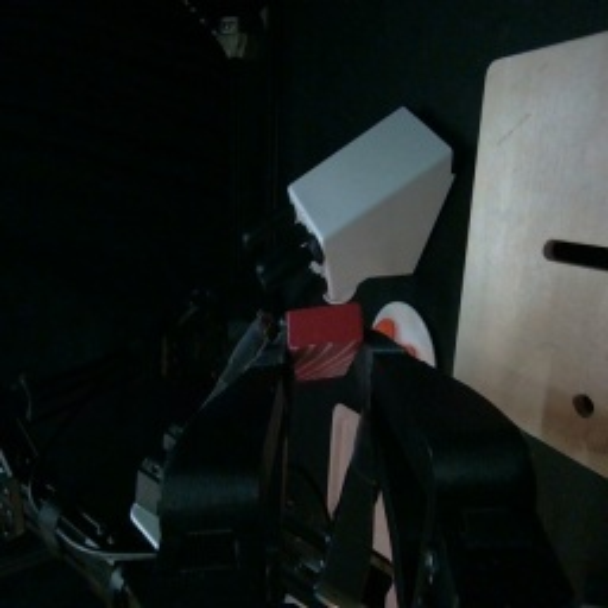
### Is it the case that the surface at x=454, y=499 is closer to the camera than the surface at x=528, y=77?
Yes

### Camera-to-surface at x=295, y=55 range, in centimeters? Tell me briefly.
The camera is 59.9cm from the surface at x=295, y=55.

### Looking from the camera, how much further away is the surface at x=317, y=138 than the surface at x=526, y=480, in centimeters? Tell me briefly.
Looks like 48.4cm.

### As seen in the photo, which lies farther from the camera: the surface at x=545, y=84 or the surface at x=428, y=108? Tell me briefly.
The surface at x=428, y=108 is the farther one.

